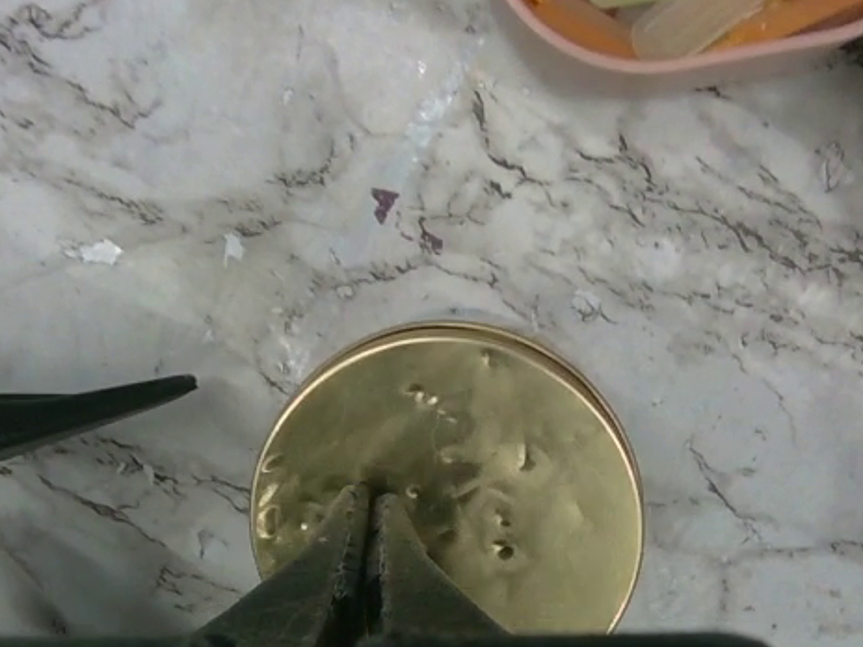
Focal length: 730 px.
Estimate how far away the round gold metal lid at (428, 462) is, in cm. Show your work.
Physical span ≈ 7.6 cm
Opposite edges: (273, 428), (640, 510)
Apparent span = √((640 − 273)² + (510 − 428)²) = 376 px
Depth = focal length × physical span ÷ apparent span = 730 × 7.6 ÷ 376 = 14.8 cm
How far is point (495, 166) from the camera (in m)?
0.196
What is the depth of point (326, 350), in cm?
21.5
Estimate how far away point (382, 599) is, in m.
0.090
